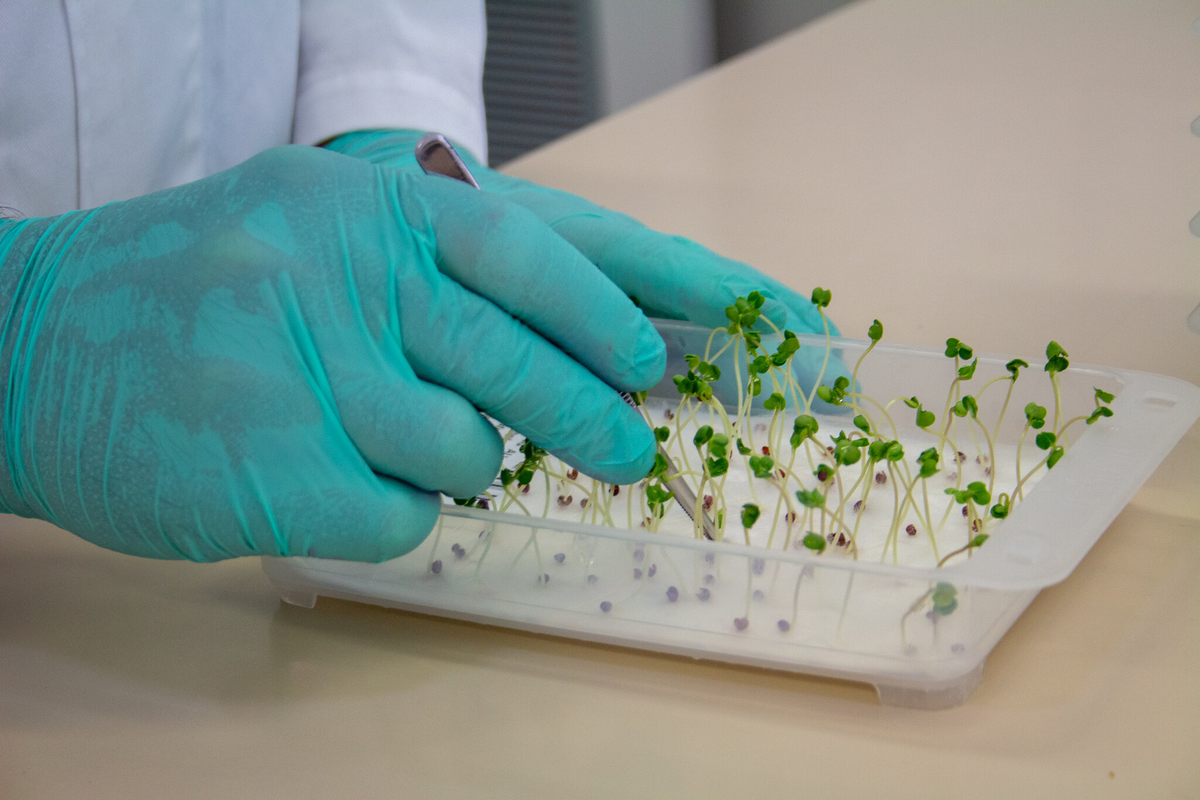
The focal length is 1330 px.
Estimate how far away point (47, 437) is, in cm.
30.8
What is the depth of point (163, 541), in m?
0.31
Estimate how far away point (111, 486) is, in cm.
30.3
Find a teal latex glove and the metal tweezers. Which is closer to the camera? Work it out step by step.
Teal latex glove: pixel (617, 246), depth: about 39.5 cm
Metal tweezers: pixel (457, 169), depth: about 34.1 cm
Compare the depths: 34.1 < 39.5
Answer: metal tweezers
